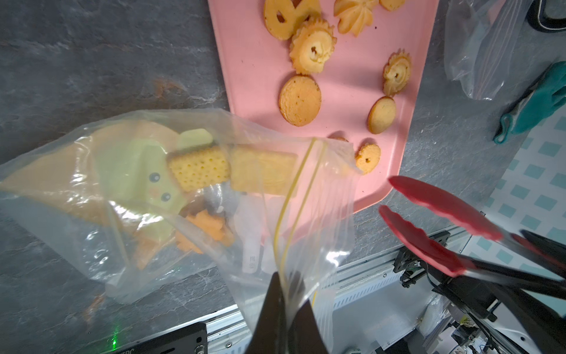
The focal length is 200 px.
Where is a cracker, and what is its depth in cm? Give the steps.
Pixel: (299, 96)
Opposite edges: (280, 90), (319, 110)
Span in the image = sqrt((319 - 280)**2 + (110 - 90)**2) = 44 px
Physical span ~ 4.2 cm
Depth = focal length * physical span / span in the image = 200 * 4.2 / 44 = 19.1 cm
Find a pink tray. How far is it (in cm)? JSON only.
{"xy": [254, 55], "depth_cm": 15.3}
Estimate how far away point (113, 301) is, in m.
0.190
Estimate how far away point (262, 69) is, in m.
0.159
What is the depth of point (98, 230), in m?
0.156
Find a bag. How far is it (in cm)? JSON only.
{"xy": [484, 24], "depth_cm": 19.8}
